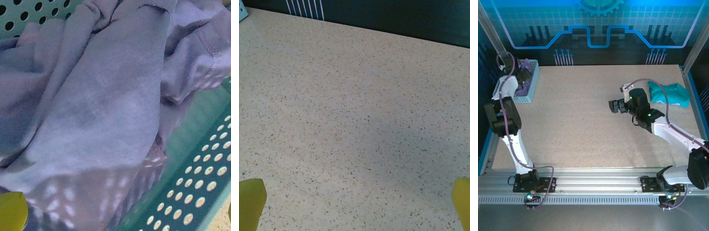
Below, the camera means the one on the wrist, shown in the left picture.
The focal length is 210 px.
- Please estimate how far the basket at (x=209, y=160) lies ahead of the gripper tips along its pointing axis.
- 9 cm
- Need the left-right offset of the basket at (x=209, y=160) wrt the fingertips.
- 7 cm to the right
